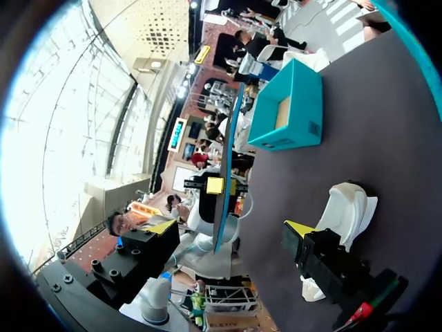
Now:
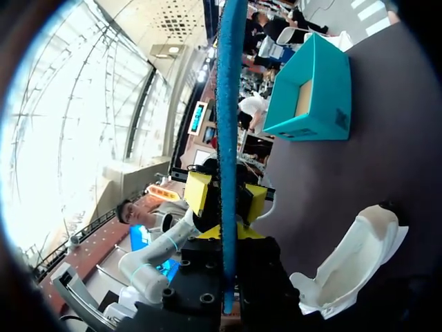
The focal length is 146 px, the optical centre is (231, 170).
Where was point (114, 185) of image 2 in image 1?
[95, 201]
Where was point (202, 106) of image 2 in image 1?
[181, 123]
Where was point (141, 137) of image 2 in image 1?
[122, 154]
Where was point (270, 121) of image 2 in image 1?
[253, 134]
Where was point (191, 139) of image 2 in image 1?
[171, 156]
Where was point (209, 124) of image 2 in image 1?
[189, 141]
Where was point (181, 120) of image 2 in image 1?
[161, 137]
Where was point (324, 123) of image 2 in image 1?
[300, 132]
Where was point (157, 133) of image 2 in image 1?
[137, 150]
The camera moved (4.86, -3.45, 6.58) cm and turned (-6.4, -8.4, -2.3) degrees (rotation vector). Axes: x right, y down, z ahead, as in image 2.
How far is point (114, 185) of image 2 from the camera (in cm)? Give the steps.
Match in image 1: (95, 201)
Lens distortion: too large to triangulate
Depth ≈ 416.8 cm
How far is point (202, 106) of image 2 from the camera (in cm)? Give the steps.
Match in image 1: (181, 123)
Lens distortion: too large to triangulate
Depth ≈ 694.0 cm
